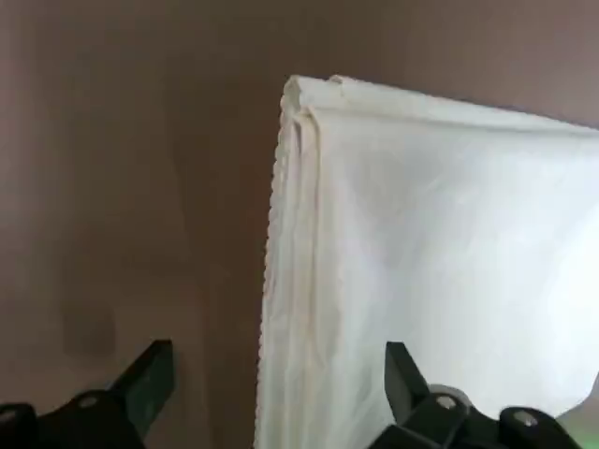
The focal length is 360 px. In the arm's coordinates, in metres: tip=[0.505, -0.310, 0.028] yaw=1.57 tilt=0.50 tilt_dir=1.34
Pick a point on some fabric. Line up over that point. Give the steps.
Fabric: pixel (433, 228)
Going straight down, the gripper lands at: (270, 333)
Offset right in the image ≈ 0.096 m
Offset up in the image ≈ 0.039 m
Image right, in the arm's axes = (cos(yaw), sin(yaw)) = (cos(1.57), sin(1.57)) = (0.001, 1.000)
Image up, in the arm's axes = (-sin(yaw), cos(yaw)) = (-1.000, 0.001)
Move = offset right × image right + offset up × image up = 0.096 × (0.001, 1.000) + 0.039 × (-1.000, 0.001) = (-0.039, 0.096) m
Goal = tip + move = (0.505, -0.310) + (-0.039, 0.096) = (0.466, -0.214) m
Distance to move = √((-0.039)² + 0.096²) = 0.104 m
Lined up to begin with (within 0.02 m)? 0.104 ≥ 0.02, so no
